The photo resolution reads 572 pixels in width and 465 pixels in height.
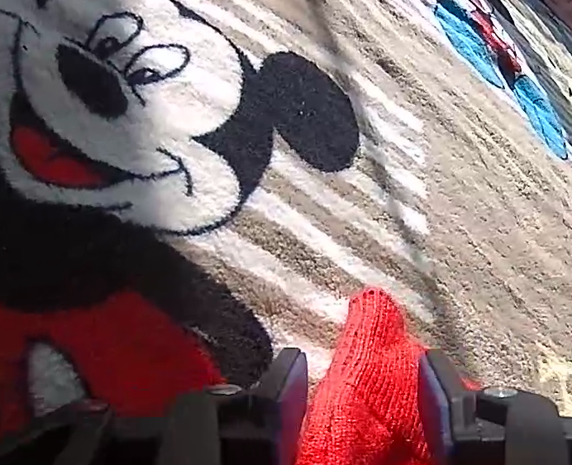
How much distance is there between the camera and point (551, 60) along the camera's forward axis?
2.396 feet

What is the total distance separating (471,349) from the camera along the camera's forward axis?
9.40 inches

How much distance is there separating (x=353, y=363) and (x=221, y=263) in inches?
1.83

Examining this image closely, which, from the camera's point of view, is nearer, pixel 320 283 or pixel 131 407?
pixel 131 407

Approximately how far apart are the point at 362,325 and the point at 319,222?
4.3 cm

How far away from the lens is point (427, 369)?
12.4cm

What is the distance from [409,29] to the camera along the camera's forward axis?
15.58 inches

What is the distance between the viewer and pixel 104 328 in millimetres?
138

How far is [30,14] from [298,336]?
0.423 ft

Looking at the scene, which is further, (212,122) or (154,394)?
(212,122)

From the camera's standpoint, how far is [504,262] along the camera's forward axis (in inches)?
11.71

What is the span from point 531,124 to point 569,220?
110 mm

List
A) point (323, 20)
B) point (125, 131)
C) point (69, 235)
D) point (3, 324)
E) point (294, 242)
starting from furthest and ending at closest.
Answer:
point (323, 20) → point (294, 242) → point (125, 131) → point (69, 235) → point (3, 324)

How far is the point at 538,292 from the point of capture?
0.31 metres

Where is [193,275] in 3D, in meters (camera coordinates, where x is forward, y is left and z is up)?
(0.165, 0.025, -0.012)

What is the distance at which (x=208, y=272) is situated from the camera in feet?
0.56

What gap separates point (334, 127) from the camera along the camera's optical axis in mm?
255

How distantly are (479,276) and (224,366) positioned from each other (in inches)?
6.18

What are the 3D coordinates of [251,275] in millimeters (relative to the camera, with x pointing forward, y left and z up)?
(179, 10, -12)

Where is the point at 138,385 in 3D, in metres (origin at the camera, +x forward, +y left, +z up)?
(0.136, 0.034, -0.035)

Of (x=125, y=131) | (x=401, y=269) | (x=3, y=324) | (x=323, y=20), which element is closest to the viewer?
(x=3, y=324)

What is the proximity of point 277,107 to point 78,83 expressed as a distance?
0.08m

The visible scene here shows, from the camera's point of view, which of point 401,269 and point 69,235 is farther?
point 401,269
